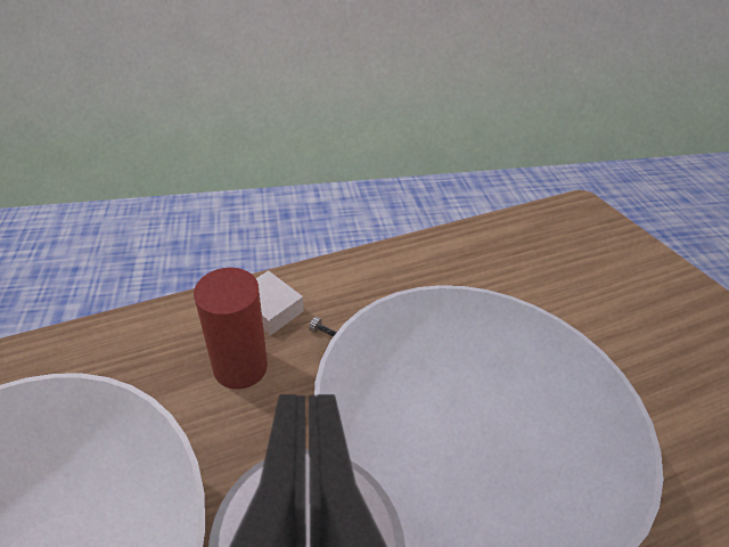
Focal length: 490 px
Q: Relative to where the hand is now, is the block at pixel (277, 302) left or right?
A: Left.
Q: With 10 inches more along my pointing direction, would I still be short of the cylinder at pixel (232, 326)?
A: no
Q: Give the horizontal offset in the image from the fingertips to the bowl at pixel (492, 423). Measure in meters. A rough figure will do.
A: 0.12 meters to the right to line up with the bowl at pixel (492, 423).
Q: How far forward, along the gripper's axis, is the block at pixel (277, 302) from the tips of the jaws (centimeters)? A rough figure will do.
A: Close to 26 centimeters.
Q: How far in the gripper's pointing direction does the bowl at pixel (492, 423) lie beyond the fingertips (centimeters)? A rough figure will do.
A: The bowl at pixel (492, 423) is 18 centimeters ahead.
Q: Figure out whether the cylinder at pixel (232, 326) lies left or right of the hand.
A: Left, judging by the image.
